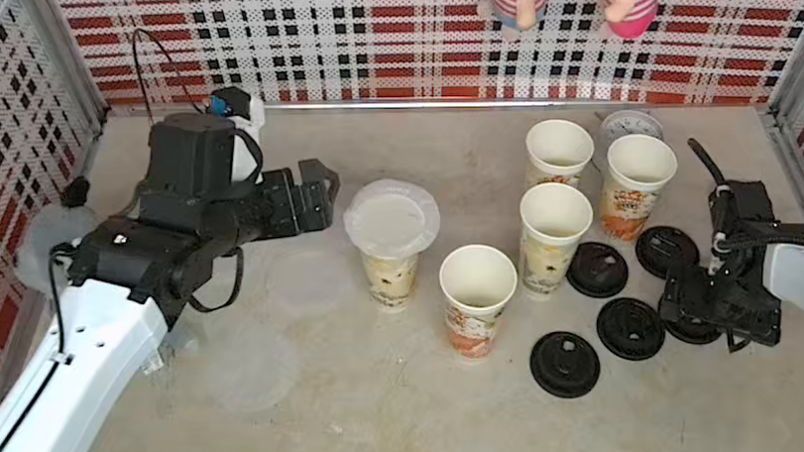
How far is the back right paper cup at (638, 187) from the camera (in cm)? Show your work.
True size ≈ 15.2 cm
Edge pixels: (632, 240), (645, 134)
Apparent size = √((645 − 632)² + (240 − 134)²) = 107 px
Focal length ≈ 730 px
Distance from the camera = focal length × true size / apparent size = 730 × 15.2 / 107 = 103.7 cm
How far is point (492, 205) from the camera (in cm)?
112.2
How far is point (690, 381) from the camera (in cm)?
93.5
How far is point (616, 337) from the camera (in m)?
0.95
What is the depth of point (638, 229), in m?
1.02
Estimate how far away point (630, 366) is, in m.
0.94
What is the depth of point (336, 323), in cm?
98.9
